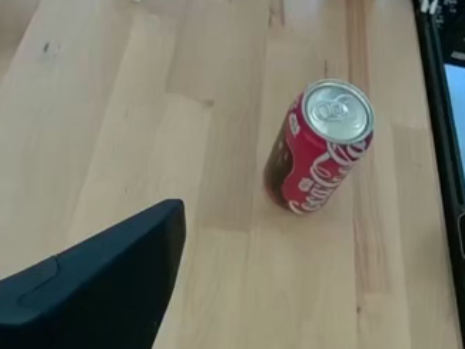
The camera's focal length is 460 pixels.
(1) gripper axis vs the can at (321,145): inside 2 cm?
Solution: No.
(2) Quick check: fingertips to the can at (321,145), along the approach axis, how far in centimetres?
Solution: The approach-axis offset between the TCP and the can at (321,145) is 20.7 cm.
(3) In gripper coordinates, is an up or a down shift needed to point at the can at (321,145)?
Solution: To aim directly at the can at (321,145), the end effector must shift, in its own frame, down.
